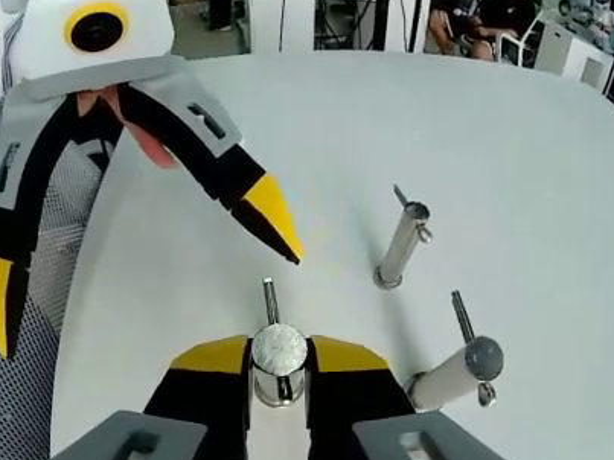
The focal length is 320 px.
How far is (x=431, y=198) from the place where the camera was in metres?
0.26

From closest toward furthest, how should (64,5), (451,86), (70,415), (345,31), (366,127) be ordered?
(64,5) < (70,415) < (366,127) < (451,86) < (345,31)

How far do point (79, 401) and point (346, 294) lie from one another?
173 millimetres

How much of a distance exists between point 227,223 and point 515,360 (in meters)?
0.22

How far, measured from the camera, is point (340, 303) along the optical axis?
0.19 meters

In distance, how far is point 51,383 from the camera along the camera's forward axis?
15.8cm

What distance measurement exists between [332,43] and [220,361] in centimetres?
271.1

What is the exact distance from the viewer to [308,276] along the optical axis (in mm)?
202

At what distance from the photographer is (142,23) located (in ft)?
0.33

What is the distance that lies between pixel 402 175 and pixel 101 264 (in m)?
0.25

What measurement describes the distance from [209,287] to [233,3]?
3818mm

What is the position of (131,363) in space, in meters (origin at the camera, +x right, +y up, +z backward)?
(-0.095, -0.079, -0.152)

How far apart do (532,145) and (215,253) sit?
392 mm

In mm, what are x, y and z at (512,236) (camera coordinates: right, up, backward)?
(174, -10, -231)

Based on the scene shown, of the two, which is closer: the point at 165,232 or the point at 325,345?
the point at 325,345

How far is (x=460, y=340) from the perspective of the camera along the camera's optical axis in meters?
0.17

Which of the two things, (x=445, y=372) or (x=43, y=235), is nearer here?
(x=445, y=372)

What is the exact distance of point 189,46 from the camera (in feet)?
8.60

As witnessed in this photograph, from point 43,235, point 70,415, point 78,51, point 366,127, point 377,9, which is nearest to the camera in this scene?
point 78,51

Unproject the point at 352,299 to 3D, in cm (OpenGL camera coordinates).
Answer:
(2.8, -4.2, -19.3)

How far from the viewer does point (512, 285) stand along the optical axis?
0.659ft

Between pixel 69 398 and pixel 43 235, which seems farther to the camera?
pixel 43 235

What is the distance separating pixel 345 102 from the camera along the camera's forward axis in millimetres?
355
